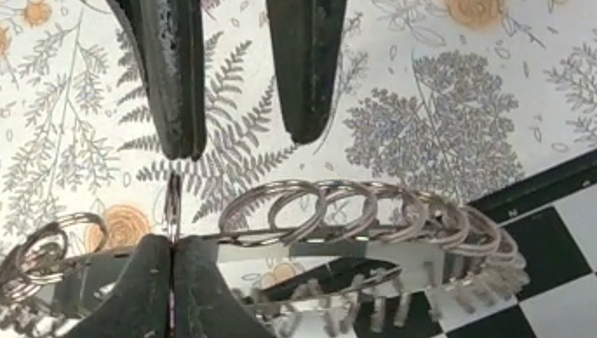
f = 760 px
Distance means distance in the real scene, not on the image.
The straight-line distance between the spot at (124, 2) and the spot at (207, 35) is 310 mm.
Seen from the camera, of the spot at (124, 2) and the spot at (319, 161) the further one is the spot at (319, 161).
The straight-line distance between the spot at (28, 82) and the spot at (241, 328) is 418 mm.
Comparing the spot at (303, 94) and the spot at (207, 35), the more distant object is the spot at (207, 35).
The photo places the spot at (241, 328) at a depth of 95 mm.
Comparing the spot at (28, 82) and the spot at (225, 307), the more distant object is the spot at (28, 82).
